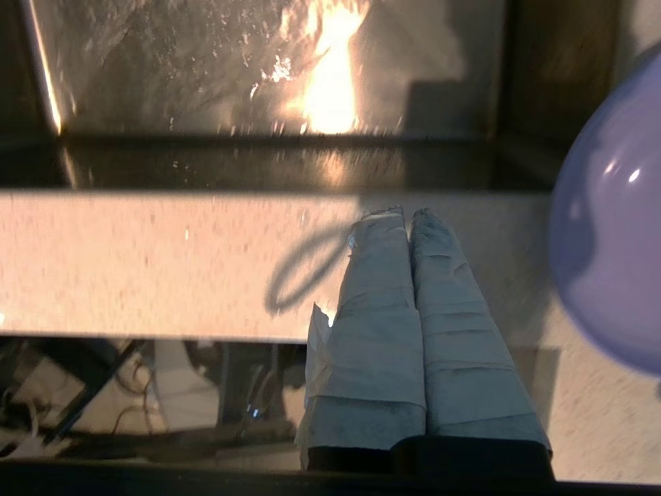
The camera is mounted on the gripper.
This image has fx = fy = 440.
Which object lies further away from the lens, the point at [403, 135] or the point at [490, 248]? The point at [403, 135] is the more distant one.
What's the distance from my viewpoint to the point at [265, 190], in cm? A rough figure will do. Maybe 29 centimeters.
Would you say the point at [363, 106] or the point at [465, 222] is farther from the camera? The point at [363, 106] is more distant.
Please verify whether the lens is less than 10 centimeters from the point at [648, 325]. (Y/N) N
